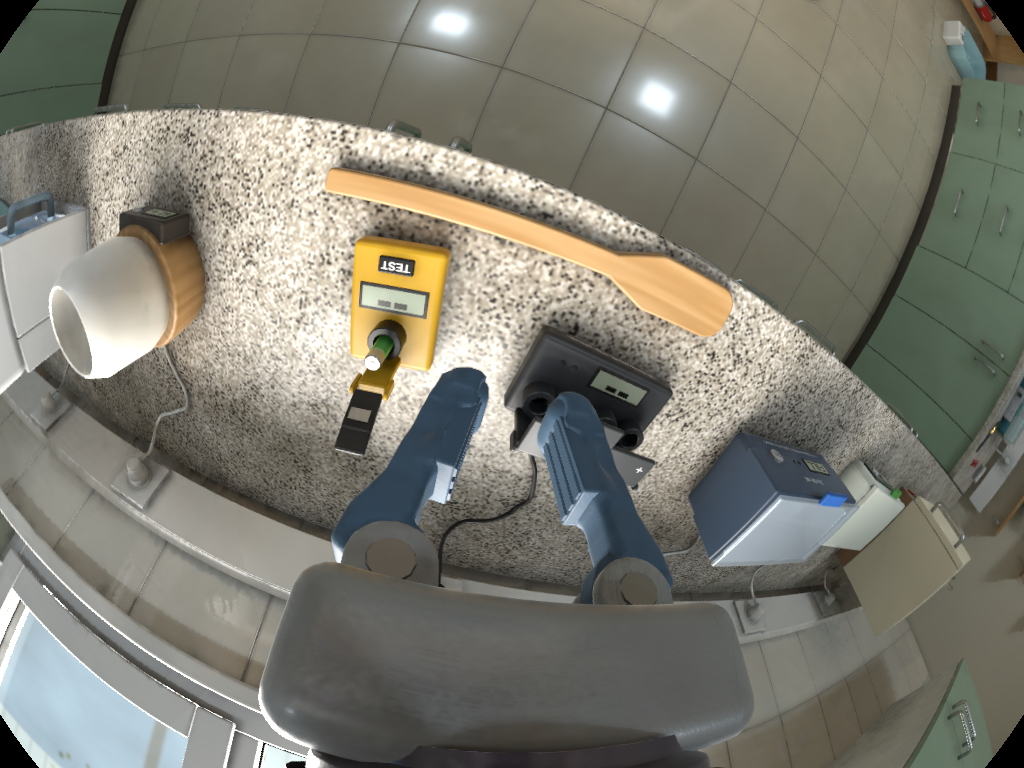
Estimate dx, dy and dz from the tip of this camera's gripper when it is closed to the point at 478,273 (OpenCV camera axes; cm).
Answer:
(-2.9, -10.2, 18.0)

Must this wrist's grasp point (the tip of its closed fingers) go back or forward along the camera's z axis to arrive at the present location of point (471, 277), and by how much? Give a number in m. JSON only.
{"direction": "forward", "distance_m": 0.182}

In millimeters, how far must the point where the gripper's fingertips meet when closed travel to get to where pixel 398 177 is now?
239

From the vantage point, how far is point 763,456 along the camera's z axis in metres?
0.351

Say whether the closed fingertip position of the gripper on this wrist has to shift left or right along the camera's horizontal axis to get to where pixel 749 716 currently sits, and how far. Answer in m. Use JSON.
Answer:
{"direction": "right", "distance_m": 0.036}

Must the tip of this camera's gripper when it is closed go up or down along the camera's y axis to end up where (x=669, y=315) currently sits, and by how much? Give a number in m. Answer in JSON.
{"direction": "up", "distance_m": 0.070}

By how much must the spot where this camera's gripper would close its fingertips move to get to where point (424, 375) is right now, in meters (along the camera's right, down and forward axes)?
(-0.088, -0.017, 0.235)

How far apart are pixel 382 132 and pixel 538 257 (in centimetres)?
17.0

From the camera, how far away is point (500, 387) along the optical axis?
0.365m

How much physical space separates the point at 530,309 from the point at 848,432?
55.0 centimetres

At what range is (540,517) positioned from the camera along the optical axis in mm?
480

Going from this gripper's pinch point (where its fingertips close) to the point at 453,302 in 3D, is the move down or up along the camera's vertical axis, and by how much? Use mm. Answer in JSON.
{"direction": "up", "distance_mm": 80}

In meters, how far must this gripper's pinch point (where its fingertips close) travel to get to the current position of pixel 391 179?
0.230

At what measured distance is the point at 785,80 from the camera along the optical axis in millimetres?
704

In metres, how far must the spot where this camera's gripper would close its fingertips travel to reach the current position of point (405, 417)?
0.290

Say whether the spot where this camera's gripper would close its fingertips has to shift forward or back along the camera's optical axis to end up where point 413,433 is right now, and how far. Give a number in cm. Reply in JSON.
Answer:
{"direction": "back", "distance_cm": 3.3}

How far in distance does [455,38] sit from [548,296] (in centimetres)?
105.0

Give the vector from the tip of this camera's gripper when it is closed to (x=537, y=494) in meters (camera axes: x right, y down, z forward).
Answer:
(0.032, 0.132, 0.330)

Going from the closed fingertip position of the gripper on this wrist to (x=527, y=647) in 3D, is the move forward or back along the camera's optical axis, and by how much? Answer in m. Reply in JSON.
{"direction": "back", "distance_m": 0.084}

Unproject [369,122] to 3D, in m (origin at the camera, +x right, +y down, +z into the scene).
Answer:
(-0.438, -0.805, 0.871)
